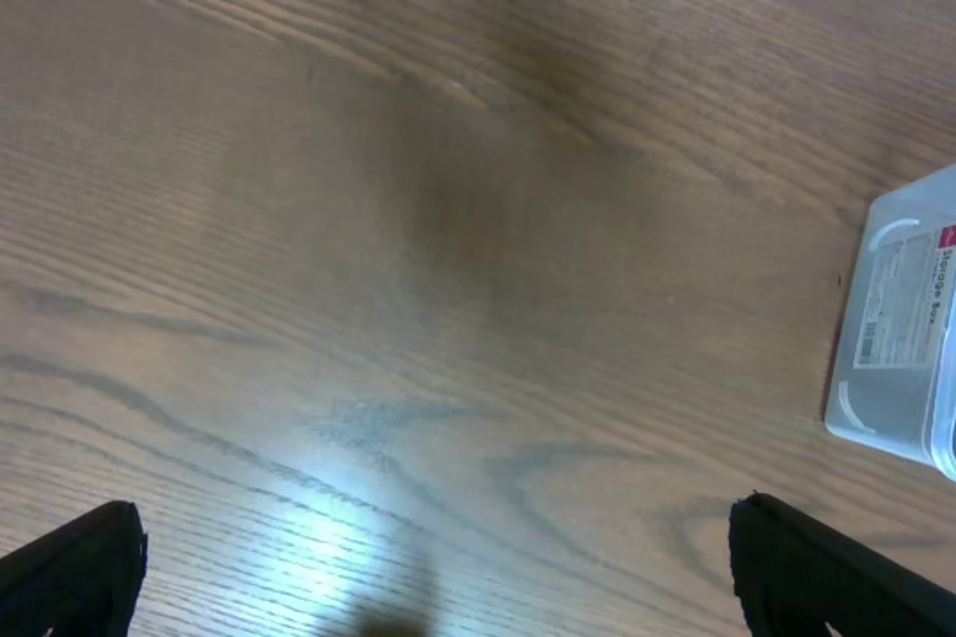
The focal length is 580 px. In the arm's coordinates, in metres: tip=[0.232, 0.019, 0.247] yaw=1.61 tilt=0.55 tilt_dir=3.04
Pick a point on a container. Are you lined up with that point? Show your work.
Container: at (923, 400)
Spot straight below the gripper: (417, 411)
Gap right in the picture ≈ 0.250 m
Gap up in the picture ≈ 0.012 m
Picture right, in the arm's axes = (cos(yaw), sin(yaw)) = (cos(1.61), sin(1.61)) = (-0.039, 0.999)
Picture up, in the arm's axes = (-sin(yaw), cos(yaw)) = (-0.999, -0.039)
Move = gap right * picture right + gap up * picture up = 0.250 * (-0.039, 0.999) + 0.012 * (-0.999, -0.039) = (-0.022, 0.249) m
Target = tip + move = (0.232, 0.019) + (-0.022, 0.249) = (0.210, 0.268) m
Distance to move = sqrt((-0.022)^2 + 0.249^2) = 0.250 m
Lined up (within 0.02 m)? 0.250 >= 0.02, so no
